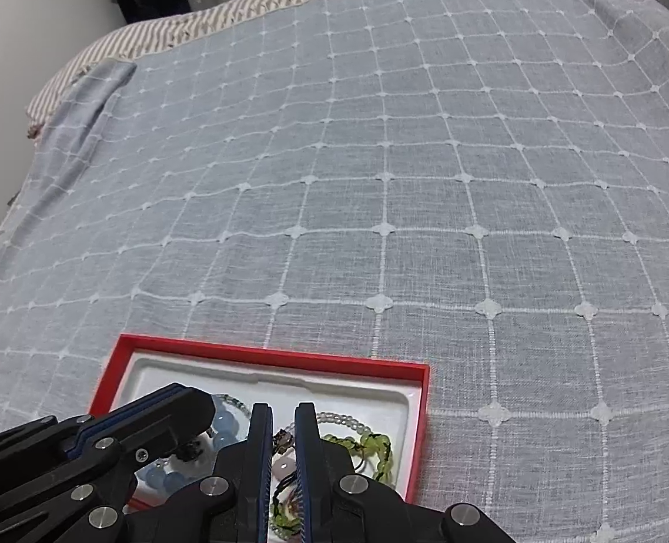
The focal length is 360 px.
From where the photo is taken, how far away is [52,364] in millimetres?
266

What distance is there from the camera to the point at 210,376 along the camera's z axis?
0.596 feet

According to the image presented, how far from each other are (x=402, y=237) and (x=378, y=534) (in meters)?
0.235

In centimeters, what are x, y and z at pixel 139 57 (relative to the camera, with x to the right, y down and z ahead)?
(-46.0, -56.7, 70.2)

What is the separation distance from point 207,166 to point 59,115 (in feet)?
2.013

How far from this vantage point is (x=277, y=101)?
51.4 centimetres

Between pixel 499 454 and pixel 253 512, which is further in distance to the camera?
pixel 499 454

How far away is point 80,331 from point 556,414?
0.394 meters

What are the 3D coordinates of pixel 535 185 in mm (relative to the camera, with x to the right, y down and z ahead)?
(187, -84, 292)

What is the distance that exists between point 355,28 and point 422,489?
67.6cm

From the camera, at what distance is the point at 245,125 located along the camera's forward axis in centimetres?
48.9

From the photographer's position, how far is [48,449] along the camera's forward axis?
0.093 metres

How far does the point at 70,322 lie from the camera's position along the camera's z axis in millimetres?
299

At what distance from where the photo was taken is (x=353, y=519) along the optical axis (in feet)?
0.217

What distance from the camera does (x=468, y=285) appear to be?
23.6 centimetres

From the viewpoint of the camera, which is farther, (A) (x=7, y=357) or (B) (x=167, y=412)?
(A) (x=7, y=357)

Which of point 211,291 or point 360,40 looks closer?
point 211,291

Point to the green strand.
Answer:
(370, 448)
